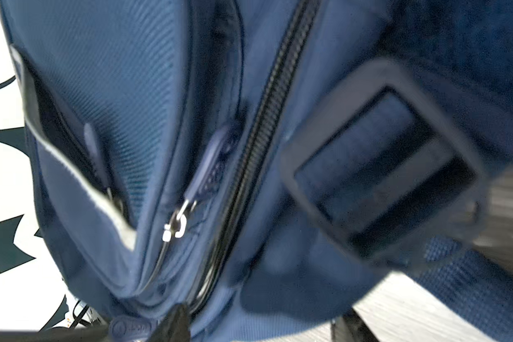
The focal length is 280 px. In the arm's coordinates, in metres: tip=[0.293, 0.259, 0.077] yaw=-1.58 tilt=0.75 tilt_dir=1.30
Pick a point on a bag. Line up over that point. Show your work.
Bag: pixel (287, 92)
Where the gripper would land: (343, 237)
Error right in the image ≈ 0.011 m, after correcting for the viewing angle (in raw pixels, the point is left of the landing spot)
Error up in the image ≈ 0.071 m
Image right, in the arm's axes = (cos(yaw), sin(yaw)) = (cos(-1.58), sin(-1.58)) = (-0.009, -1.000)
Image up, in the arm's axes = (-sin(yaw), cos(yaw)) = (1.000, -0.009)
Move = error right × image right + error up × image up = 0.011 × (-0.009, -1.000) + 0.071 × (1.000, -0.009) = (0.071, -0.012) m
New position = tip + move = (0.293, 0.259) + (0.071, -0.012) = (0.364, 0.247) m
Distance to move = √(0.071² + (-0.012)²) = 0.072 m
Lined up already (within 0.02 m)? 0.072 ≥ 0.02, so no
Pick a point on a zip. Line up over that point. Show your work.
Zip: pixel (295, 38)
Where the gripper would land: (343, 237)
Error right in the image ≈ 0.013 m, after correcting for the viewing angle (in raw pixels, the point is left of the landing spot)
Error up in the image ≈ 0.081 m
Image right, in the arm's axes = (cos(yaw), sin(yaw)) = (cos(-1.58), sin(-1.58)) = (-0.009, -1.000)
Image up, in the arm's axes = (-sin(yaw), cos(yaw)) = (1.000, -0.009)
Move = error right × image right + error up × image up = 0.013 × (-0.009, -1.000) + 0.081 × (1.000, -0.009) = (0.081, -0.014) m
New position = tip + move = (0.293, 0.259) + (0.081, -0.014) = (0.374, 0.245) m
Distance to move = √(0.081² + (-0.014)²) = 0.082 m
Lined up already (within 0.02 m)? 0.082 ≥ 0.02, so no
